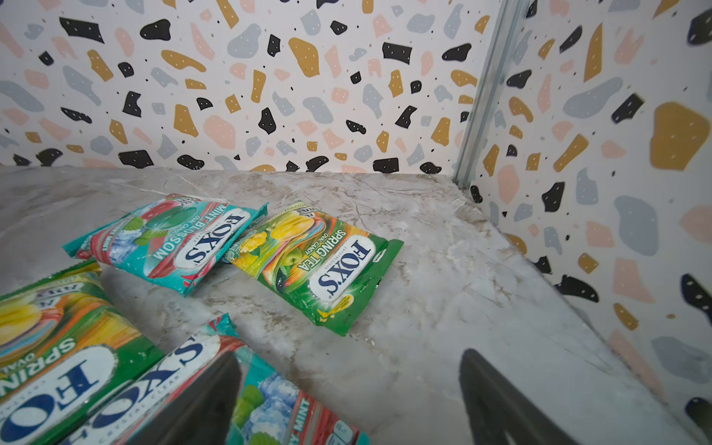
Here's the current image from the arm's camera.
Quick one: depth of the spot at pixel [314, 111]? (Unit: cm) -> Looks like 47.4 cm.
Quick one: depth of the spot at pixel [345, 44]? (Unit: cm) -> Looks like 42.3 cm.
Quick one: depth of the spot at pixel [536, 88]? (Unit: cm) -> Looks like 38.3 cm.
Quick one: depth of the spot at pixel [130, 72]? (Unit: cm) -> Looks like 41.8 cm.
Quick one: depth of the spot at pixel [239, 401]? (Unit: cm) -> Looks like 15.0 cm.
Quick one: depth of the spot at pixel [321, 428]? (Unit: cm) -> Looks like 15.2 cm.
